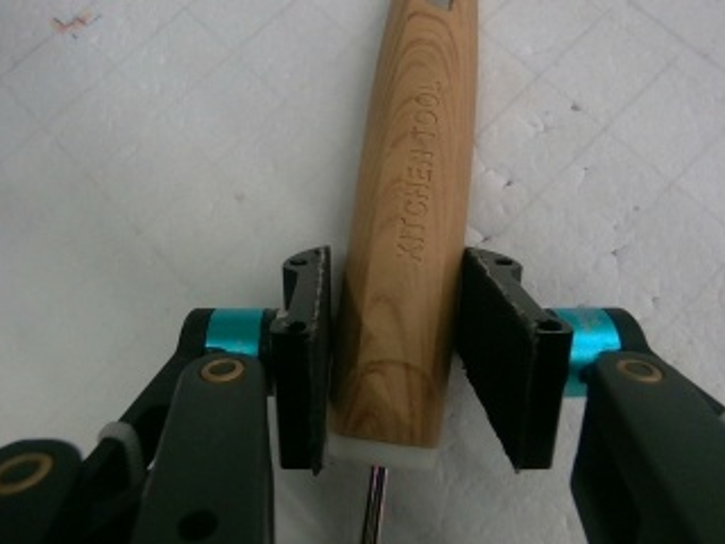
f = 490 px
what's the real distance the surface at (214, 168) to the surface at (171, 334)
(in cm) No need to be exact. 4
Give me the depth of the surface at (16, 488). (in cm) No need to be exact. 5
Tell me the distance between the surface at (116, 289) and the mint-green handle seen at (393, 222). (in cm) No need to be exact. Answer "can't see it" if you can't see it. can't see it
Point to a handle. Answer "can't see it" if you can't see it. (411, 227)
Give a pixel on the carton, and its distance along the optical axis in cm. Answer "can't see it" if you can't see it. can't see it
